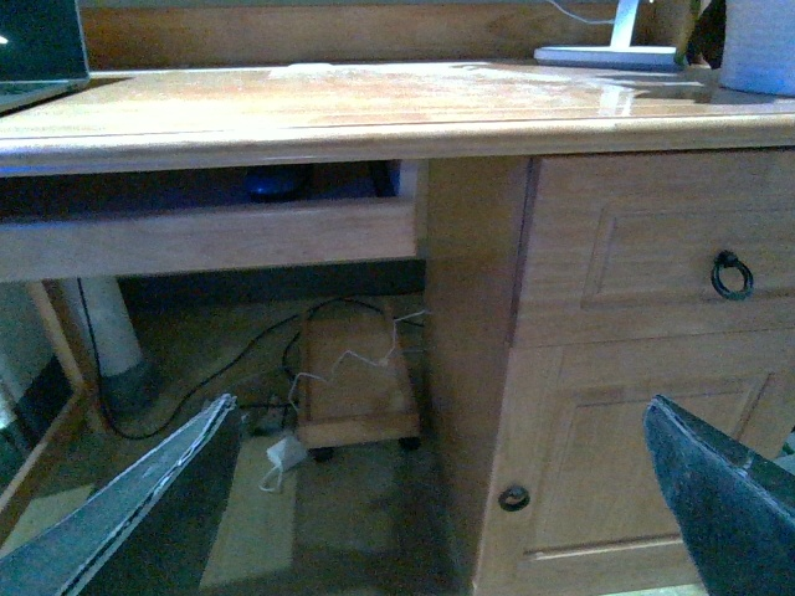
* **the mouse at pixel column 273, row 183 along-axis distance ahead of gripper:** 0.310 m
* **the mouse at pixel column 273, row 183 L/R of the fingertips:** left
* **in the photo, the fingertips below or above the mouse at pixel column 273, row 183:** below
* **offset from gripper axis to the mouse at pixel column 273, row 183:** 0.107 m to the left, 0.043 m down
